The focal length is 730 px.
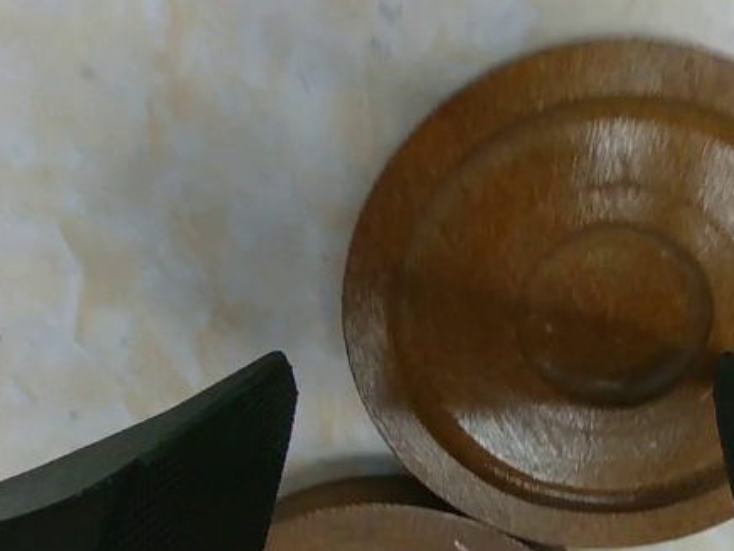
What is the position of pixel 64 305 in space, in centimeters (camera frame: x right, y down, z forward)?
(-6.5, 0.7, 17.4)

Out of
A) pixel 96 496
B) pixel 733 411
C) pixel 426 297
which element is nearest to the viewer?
pixel 96 496

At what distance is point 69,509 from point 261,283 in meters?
0.088

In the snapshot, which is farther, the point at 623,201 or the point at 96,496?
the point at 623,201

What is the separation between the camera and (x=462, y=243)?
0.145m

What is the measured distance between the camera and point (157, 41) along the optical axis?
0.153m

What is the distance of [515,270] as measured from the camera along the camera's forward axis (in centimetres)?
14.6

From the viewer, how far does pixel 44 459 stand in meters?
0.187

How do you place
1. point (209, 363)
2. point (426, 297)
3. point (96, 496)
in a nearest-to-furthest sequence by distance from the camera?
1. point (96, 496)
2. point (426, 297)
3. point (209, 363)

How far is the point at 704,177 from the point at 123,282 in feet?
0.407

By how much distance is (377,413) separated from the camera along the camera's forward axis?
15.7 centimetres

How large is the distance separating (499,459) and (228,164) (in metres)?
0.085

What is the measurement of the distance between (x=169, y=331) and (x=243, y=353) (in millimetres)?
17

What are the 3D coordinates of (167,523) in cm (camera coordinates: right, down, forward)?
(-2.5, 3.1, 9.8)

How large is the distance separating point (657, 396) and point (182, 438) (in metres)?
0.097

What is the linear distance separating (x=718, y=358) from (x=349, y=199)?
0.084 metres

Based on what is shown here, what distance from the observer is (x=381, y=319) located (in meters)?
0.152

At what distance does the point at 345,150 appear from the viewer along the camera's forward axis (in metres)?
0.152

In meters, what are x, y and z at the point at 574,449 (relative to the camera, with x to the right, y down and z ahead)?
(0.046, 0.038, 0.154)

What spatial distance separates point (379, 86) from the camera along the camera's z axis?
0.482 feet

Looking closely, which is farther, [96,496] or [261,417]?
[261,417]

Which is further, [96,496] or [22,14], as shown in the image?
[22,14]

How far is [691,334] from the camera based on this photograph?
0.467 feet
